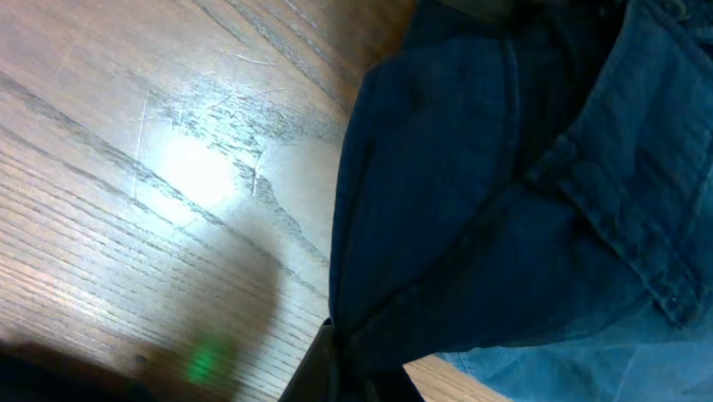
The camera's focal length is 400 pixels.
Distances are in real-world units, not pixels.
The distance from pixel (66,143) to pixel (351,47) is 13 centimeters.
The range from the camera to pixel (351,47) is 16 centimeters.
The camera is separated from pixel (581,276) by 16 centimeters.
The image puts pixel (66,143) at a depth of 17 centimeters.
